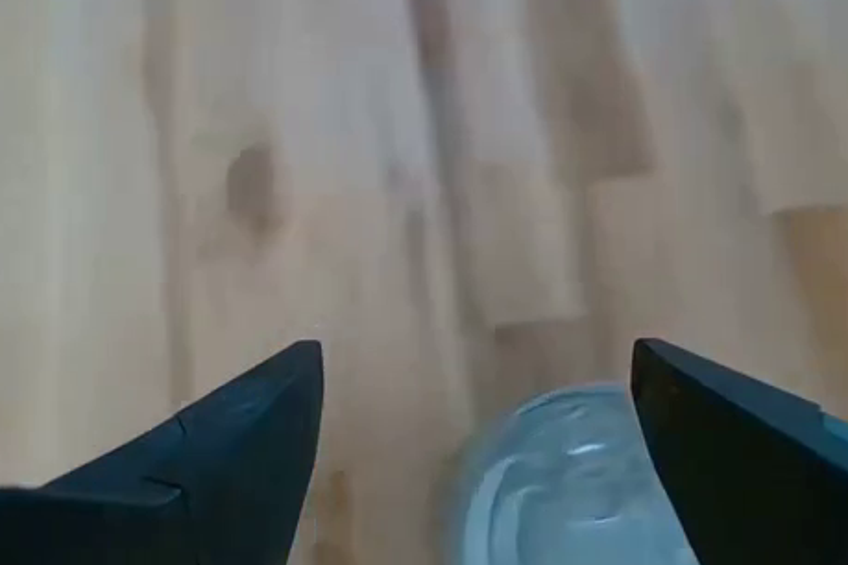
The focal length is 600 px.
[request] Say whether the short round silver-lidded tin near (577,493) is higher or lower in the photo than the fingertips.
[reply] lower
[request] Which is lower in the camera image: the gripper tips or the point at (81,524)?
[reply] the point at (81,524)
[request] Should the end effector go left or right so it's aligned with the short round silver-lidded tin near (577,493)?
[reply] right
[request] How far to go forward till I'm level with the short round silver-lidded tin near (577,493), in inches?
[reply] 1.5
